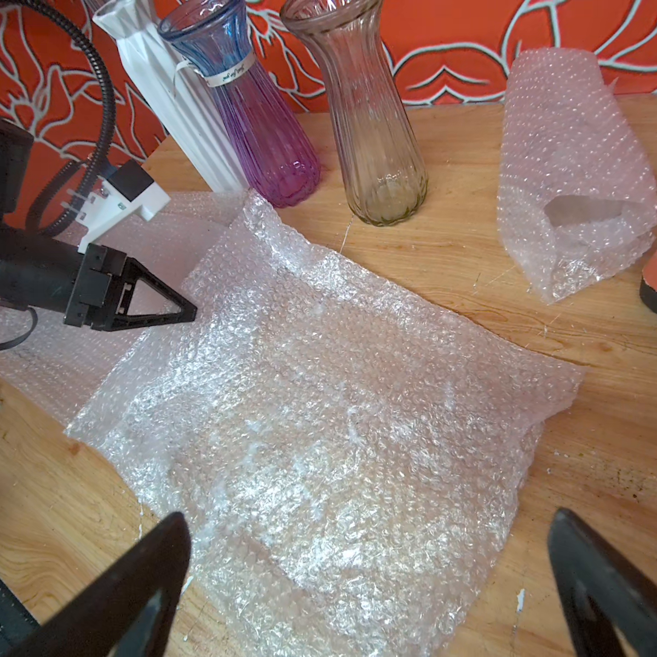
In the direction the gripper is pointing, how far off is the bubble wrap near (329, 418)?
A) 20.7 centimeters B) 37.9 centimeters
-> A
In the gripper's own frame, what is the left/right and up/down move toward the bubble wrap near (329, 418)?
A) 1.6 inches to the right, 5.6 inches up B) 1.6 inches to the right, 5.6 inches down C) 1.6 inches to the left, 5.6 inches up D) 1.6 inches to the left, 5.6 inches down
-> D
